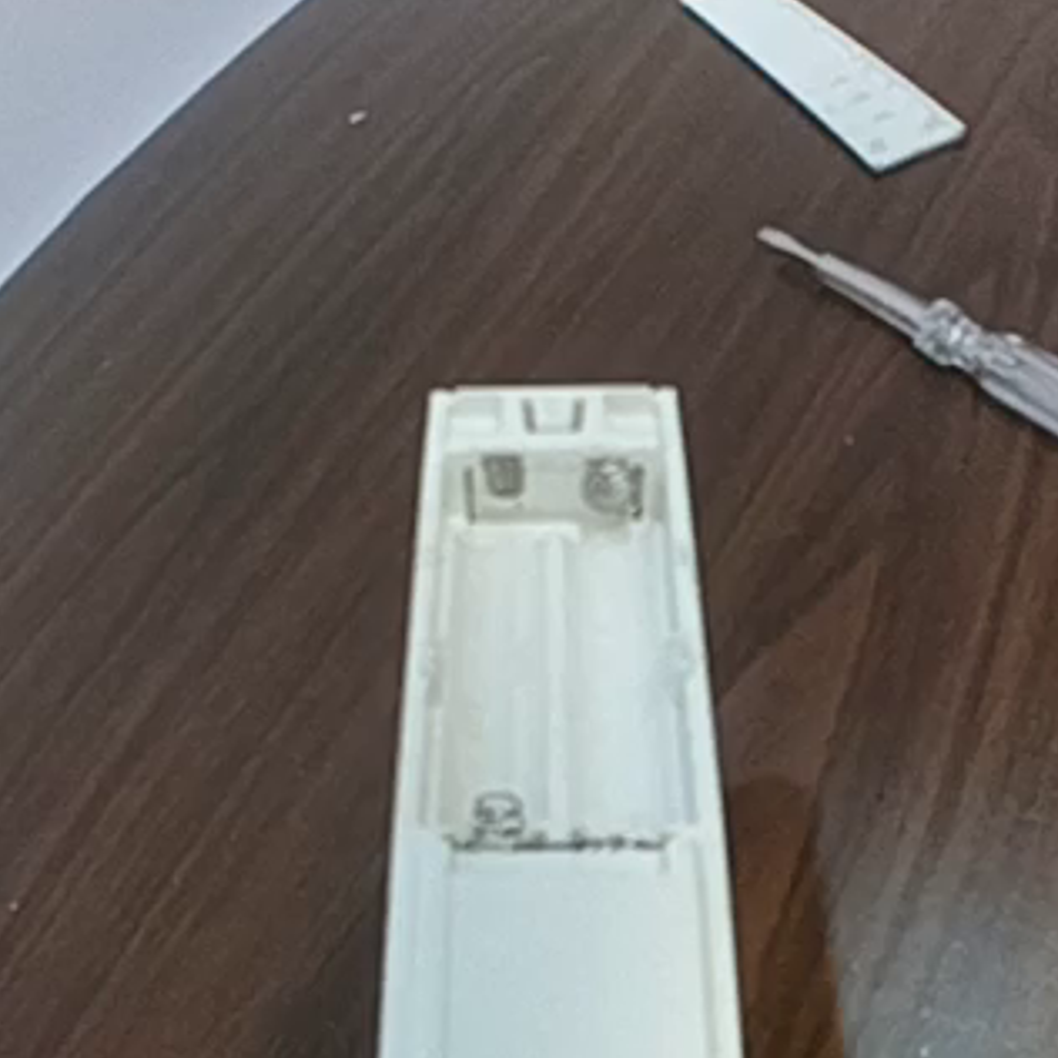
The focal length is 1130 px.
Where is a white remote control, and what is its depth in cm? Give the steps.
Pixel: (554, 855)
Edges: (390, 870), (728, 870)
Span in the image = 728 - 390 = 338 px
True span: about 2.9 cm
Depth = focal length * true span / span in the image = 1130 * 2.9 / 338 = 9.7 cm
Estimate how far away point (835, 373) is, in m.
0.23
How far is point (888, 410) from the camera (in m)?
0.22
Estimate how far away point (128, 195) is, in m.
0.47
